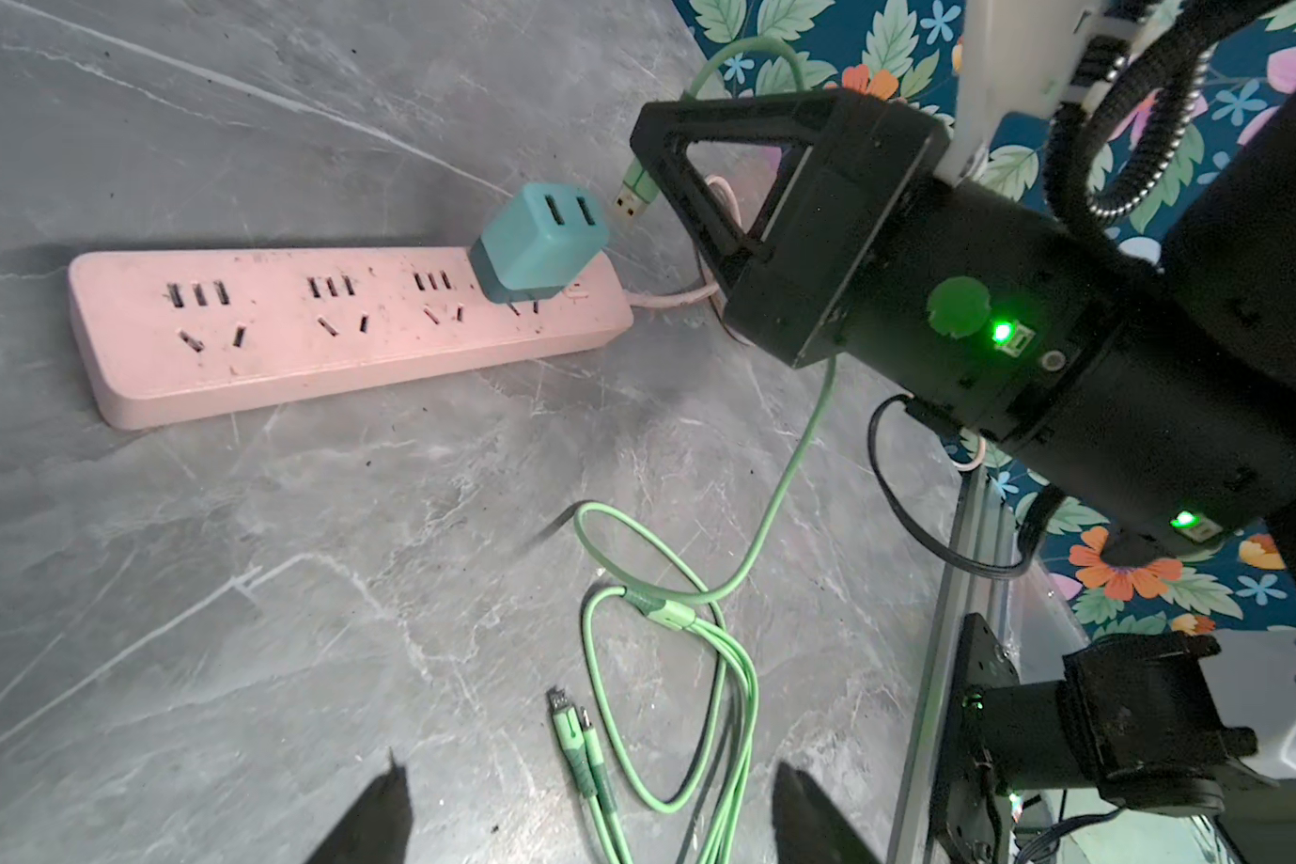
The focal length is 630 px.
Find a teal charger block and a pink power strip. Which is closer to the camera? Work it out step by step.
Teal charger block: at (542, 240), depth ≈ 24.3 cm
Pink power strip: at (204, 330), depth ≈ 19.2 cm
Compare the depths: 19.2 < 24.3
Closer: pink power strip
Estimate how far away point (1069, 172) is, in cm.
15.6
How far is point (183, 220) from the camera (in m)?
0.23
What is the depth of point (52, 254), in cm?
19.8
